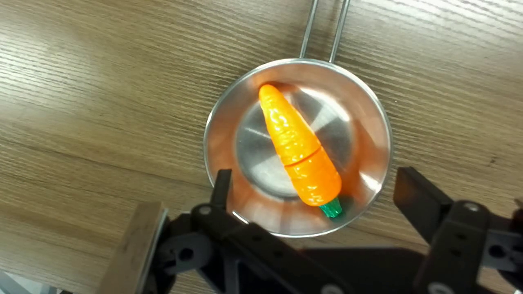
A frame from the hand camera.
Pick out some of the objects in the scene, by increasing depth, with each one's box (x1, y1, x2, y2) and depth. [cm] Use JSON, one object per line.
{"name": "orange toy carrot", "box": [259, 85, 342, 217], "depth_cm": 21.7}
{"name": "silver metal pan", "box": [203, 0, 393, 237], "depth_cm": 23.5}

